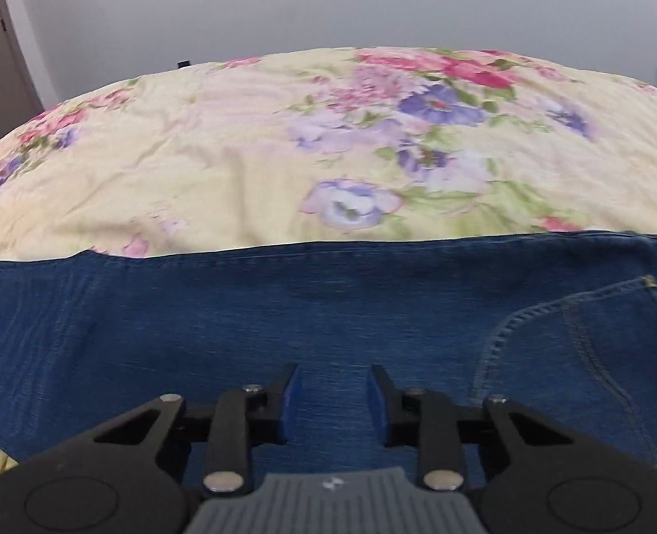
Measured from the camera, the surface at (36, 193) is 430 millimeters away.
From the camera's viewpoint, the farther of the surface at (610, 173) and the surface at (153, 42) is the surface at (153, 42).
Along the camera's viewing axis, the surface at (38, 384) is 220 millimeters out.
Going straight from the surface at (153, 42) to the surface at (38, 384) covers 2203 millimeters.
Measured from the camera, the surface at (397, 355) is 209 millimeters away.
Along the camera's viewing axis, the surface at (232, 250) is 283 millimeters out.
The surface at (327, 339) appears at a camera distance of 224 millimeters.
